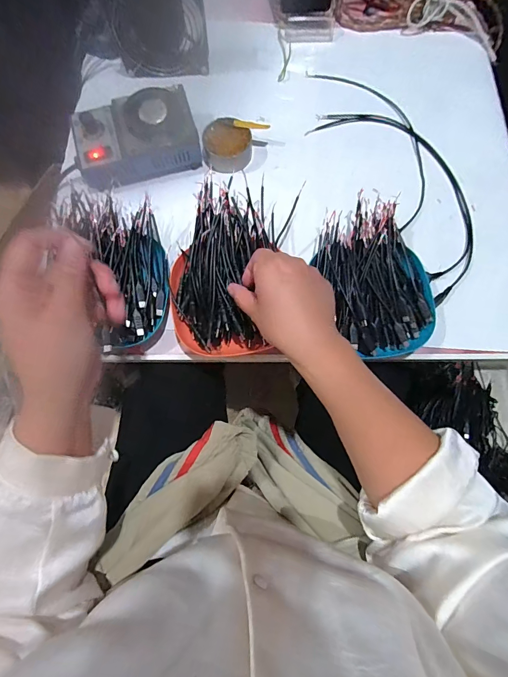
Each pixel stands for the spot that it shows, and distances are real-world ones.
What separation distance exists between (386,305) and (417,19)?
1.496 ft

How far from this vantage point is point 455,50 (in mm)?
532

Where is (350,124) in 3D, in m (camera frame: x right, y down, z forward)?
(0.132, -0.291, 0.491)

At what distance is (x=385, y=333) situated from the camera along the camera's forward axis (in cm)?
40.2

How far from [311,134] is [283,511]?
19.39 inches

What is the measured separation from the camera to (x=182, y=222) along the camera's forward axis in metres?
0.468

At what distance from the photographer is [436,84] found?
527 mm

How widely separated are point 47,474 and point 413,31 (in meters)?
0.736

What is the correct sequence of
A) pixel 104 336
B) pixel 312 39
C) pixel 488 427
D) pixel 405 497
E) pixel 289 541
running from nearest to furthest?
pixel 405 497 → pixel 289 541 → pixel 104 336 → pixel 312 39 → pixel 488 427

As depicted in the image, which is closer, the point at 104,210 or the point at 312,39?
the point at 104,210

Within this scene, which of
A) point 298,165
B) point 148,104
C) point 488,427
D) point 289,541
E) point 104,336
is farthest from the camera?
point 488,427

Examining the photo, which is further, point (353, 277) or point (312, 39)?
point (312, 39)

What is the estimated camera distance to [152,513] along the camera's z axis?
406 mm

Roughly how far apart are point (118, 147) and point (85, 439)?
356 mm

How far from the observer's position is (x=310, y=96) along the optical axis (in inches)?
20.08

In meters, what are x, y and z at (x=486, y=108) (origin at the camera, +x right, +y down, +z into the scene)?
(0.326, -0.323, 0.507)

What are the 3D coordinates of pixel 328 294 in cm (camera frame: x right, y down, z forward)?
(7.0, -4.1, 33.9)

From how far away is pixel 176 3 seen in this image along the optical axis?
46.3 centimetres

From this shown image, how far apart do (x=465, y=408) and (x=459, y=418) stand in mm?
27

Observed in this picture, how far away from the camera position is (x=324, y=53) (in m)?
0.532

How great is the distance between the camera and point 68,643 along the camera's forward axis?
0.706 ft

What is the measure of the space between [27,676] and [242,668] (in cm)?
11.6
